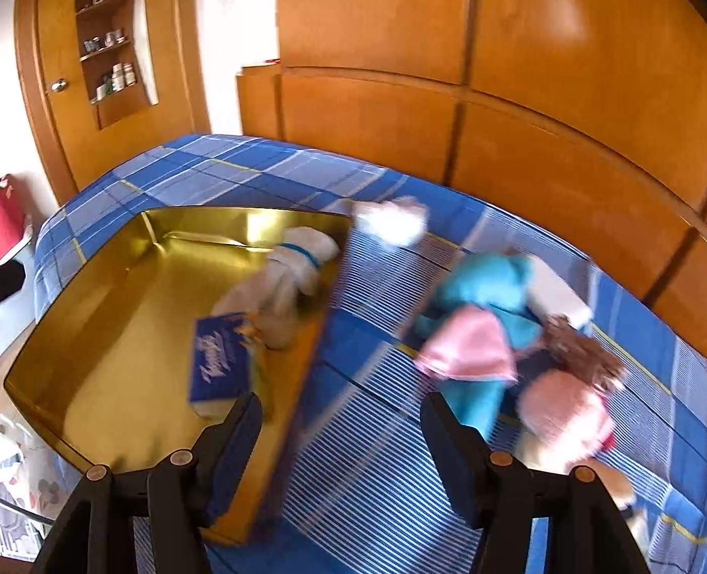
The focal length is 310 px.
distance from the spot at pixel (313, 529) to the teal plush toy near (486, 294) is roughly 19.7 centimetres
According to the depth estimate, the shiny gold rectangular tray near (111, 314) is 25.6 centimetres from the camera.
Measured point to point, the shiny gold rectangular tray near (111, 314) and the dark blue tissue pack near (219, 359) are 18.3 centimetres apart.
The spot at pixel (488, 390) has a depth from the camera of 17.9 centimetres.
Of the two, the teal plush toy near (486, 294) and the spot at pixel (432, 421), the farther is the teal plush toy near (486, 294).
